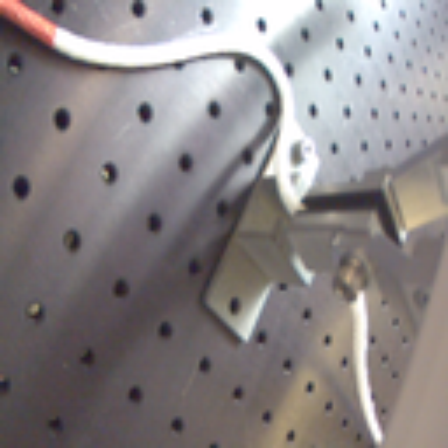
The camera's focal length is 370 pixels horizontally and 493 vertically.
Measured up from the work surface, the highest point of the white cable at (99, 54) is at 1.0 inches.
